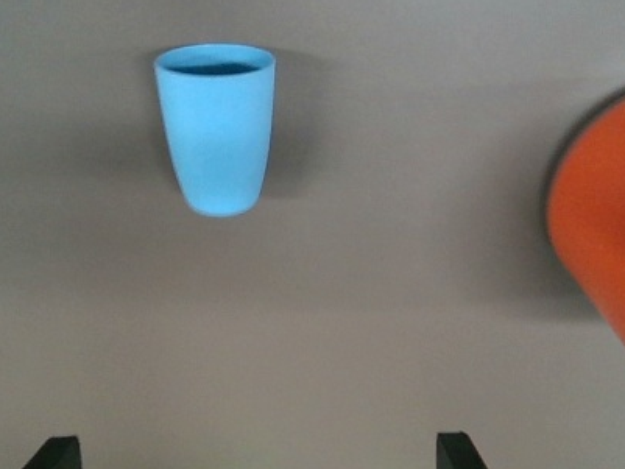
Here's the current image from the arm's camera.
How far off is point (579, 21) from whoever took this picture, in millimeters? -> Maybe 410 millimeters.
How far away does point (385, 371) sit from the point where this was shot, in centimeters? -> It's roughly 55.6 centimeters from the lens.
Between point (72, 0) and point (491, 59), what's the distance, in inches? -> Best guess: 11.6 inches.
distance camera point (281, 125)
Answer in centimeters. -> Maybe 44.9 centimeters.
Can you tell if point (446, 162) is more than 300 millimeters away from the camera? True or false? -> True
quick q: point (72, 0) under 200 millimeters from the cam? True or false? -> False
